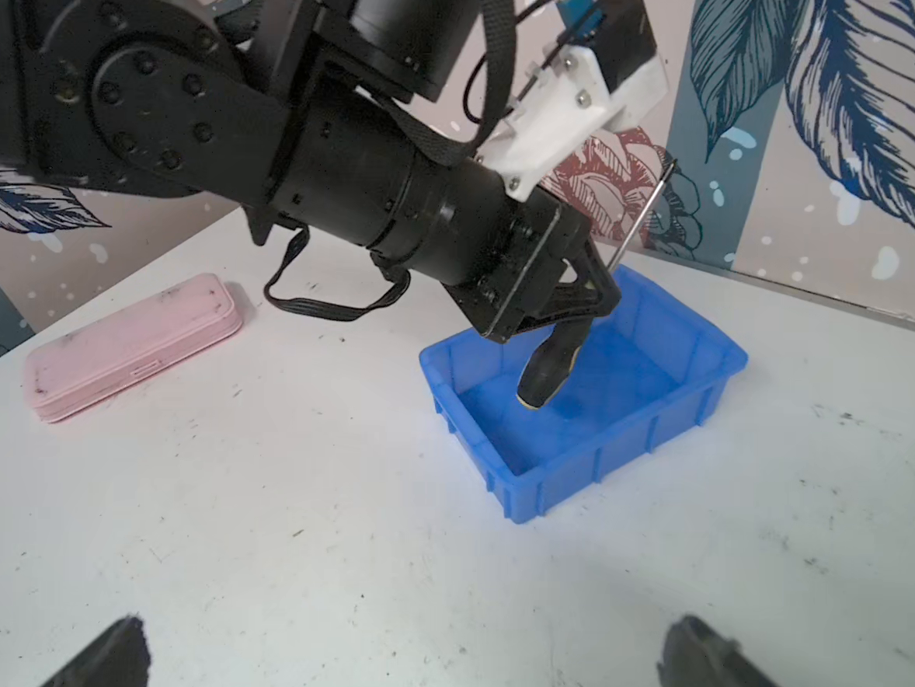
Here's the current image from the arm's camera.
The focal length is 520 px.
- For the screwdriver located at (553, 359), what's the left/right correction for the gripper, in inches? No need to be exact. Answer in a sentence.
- Compared with the fingertips, the screwdriver located at (553, 359) sits off to the side by 3 inches to the right.
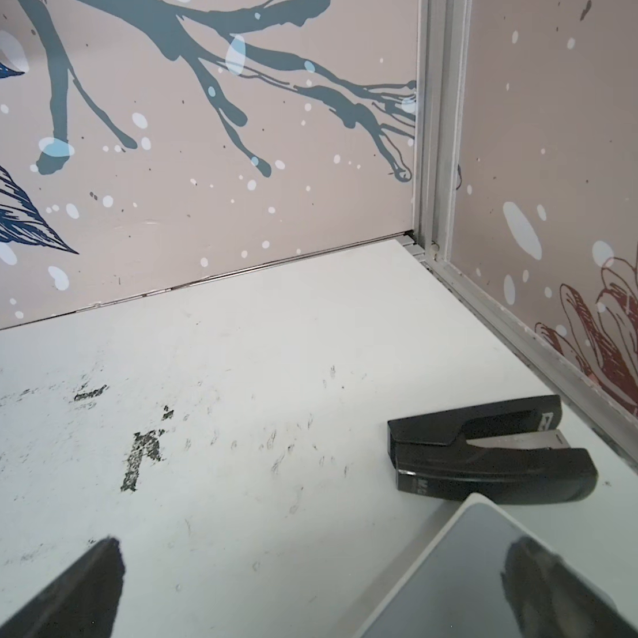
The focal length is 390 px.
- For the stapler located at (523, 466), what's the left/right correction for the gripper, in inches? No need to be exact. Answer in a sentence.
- Compared with the fingertips, the stapler located at (523, 466) sits off to the side by 4 inches to the right.
